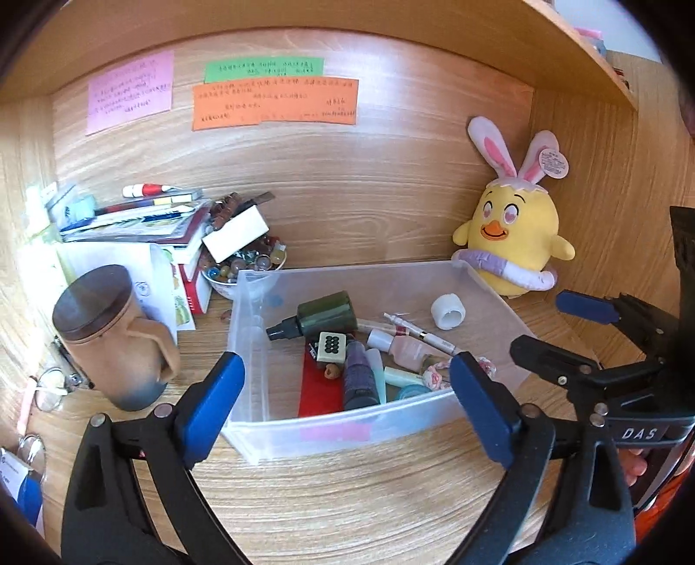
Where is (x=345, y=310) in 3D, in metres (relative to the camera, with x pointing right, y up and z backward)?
(-0.001, -0.027, -0.250)

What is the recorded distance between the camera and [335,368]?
221 millimetres

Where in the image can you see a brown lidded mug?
(113, 339)

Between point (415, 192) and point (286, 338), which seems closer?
point (286, 338)

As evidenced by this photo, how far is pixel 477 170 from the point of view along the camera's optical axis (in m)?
0.38

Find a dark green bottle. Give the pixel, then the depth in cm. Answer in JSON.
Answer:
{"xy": [326, 315], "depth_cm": 25.2}

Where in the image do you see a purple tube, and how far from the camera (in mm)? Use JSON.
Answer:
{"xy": [359, 374], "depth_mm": 192}

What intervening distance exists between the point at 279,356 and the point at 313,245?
18.5 centimetres

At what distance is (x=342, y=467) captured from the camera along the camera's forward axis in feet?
0.57

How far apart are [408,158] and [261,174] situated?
20.6 cm

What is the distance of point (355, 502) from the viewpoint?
14.8 cm

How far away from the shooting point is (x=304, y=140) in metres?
0.30

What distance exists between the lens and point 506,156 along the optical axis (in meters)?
0.33

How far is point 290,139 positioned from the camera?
0.983 ft

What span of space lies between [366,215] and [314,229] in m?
0.08

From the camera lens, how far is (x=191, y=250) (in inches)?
9.87

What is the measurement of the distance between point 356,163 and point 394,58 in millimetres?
164

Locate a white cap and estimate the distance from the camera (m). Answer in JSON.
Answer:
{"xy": [448, 311], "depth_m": 0.289}

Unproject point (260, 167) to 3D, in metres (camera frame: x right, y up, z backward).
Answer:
(-0.112, 0.147, -0.311)

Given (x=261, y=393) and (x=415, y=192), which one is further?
(x=415, y=192)

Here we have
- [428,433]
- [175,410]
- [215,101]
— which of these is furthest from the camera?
[215,101]

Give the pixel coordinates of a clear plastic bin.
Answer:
(408, 278)

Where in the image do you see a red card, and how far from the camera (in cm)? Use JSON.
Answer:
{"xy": [322, 391], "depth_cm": 20.3}
